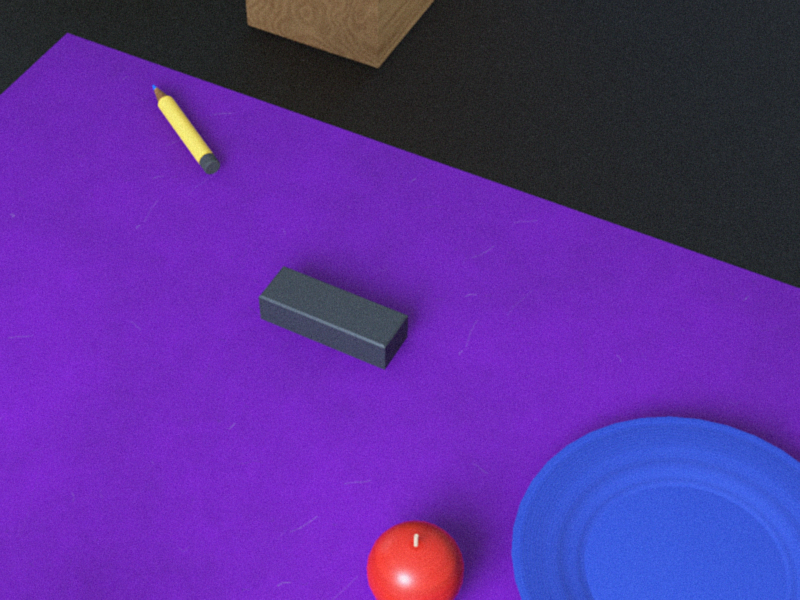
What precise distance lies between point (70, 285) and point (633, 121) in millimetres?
1467

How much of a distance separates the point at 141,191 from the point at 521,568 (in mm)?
461

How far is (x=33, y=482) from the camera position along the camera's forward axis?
988mm

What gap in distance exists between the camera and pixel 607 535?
0.957m

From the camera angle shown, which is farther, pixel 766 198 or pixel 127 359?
pixel 766 198

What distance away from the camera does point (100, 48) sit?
1.301 m

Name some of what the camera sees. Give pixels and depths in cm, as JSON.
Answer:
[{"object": "block", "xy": [334, 317], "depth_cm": 105.3}]

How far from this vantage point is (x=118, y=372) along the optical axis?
1052 mm

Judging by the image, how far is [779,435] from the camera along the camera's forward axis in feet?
3.341

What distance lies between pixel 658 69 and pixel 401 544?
68.73 inches

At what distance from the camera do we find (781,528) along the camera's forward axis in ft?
3.145

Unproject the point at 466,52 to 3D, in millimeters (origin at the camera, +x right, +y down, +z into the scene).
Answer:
(115, -427, 2519)

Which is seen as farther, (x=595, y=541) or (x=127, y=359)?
(x=127, y=359)

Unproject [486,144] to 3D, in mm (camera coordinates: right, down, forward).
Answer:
(140, -252, 2361)

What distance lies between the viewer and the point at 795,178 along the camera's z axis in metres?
2.312

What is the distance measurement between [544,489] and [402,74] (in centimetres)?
159.7

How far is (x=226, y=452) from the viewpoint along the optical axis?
1005 millimetres

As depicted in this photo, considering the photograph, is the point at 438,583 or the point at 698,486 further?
the point at 698,486
